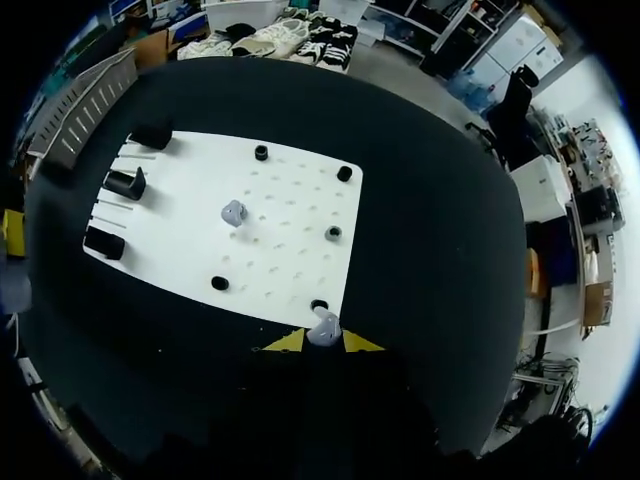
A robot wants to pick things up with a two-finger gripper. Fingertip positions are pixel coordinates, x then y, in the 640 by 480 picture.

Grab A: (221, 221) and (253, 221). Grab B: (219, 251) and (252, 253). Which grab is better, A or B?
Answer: A

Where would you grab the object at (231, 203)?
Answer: [[215, 226], [258, 218]]

